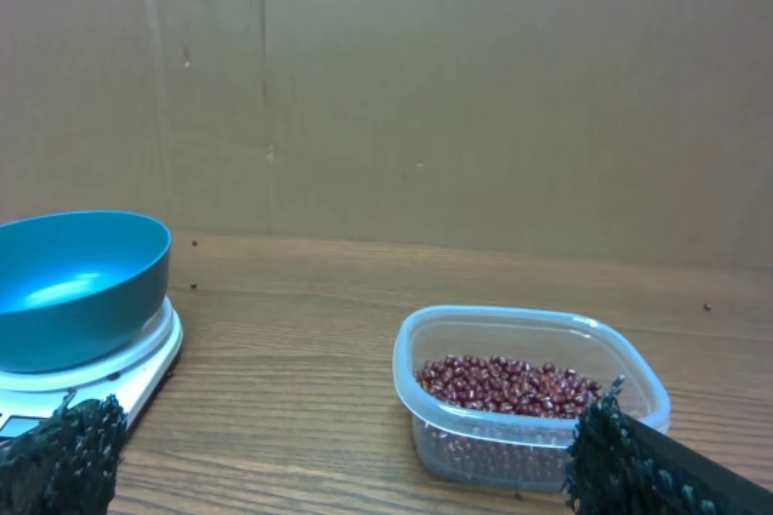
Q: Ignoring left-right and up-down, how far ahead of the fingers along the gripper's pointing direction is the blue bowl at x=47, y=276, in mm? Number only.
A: 287
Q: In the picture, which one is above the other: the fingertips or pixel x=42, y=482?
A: the fingertips
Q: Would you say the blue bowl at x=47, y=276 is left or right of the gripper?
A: left
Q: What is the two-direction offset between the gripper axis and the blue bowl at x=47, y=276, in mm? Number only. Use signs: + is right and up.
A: -271, -114
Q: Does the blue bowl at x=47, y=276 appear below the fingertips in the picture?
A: no
